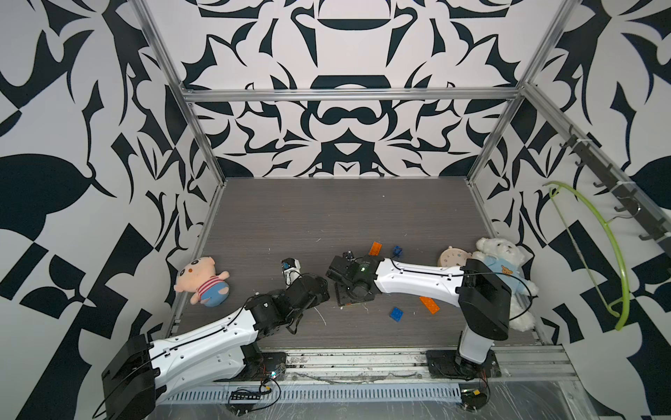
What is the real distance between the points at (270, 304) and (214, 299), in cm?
32.9
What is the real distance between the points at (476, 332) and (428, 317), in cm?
35.7
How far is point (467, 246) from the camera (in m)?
0.98
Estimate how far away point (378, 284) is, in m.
0.57
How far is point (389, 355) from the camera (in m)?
0.78
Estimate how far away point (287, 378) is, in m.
0.73
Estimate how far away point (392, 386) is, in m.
0.73
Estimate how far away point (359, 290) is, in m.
0.61
